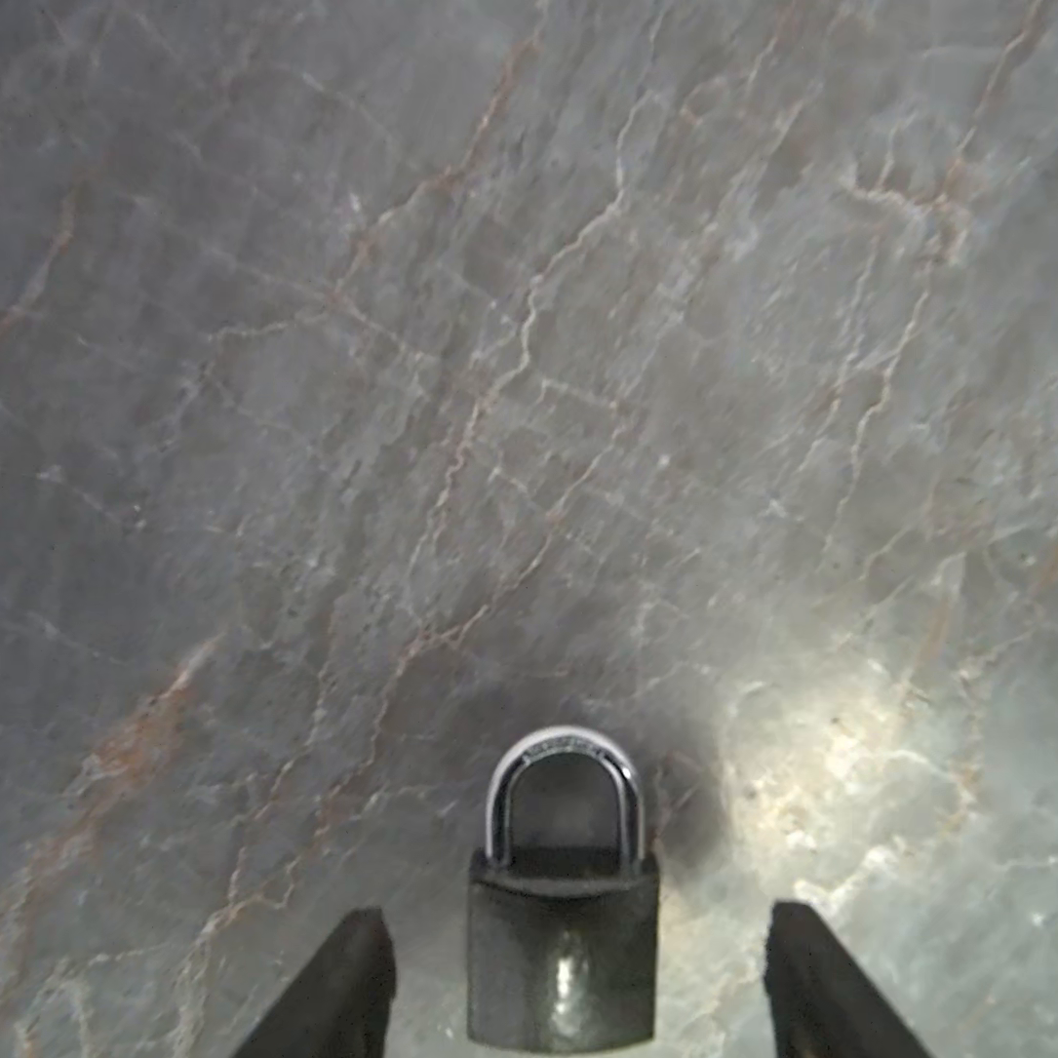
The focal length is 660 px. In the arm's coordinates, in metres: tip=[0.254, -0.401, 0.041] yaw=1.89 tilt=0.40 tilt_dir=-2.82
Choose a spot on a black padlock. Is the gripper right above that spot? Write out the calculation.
Black padlock: at (566, 904)
Spot straight below the gripper: (562, 911)
Gap right in the picture ≈ 0.000 m
Gap up in the picture ≈ 0.001 m
Picture right, in the arm's axes = (cos(yaw), sin(yaw)) = (cos(1.89), sin(1.89)) = (-0.314, 0.949)
Picture up, in the arm's axes = (-sin(yaw), cos(yaw)) = (-0.949, -0.314)
Move = gap right × picture right + gap up × picture up = 0.000 × (-0.314, 0.949) + 0.001 × (-0.949, -0.314) = (-0.001, 0.000) m
New position = tip + move = (0.254, -0.401) + (-0.001, 0.000) = (0.253, -0.401) m
Distance to move = √((-0.001)² + 0.000²) = 0.001 m
Lined up (within 0.02 m)? 0.001 < 0.02, so yes
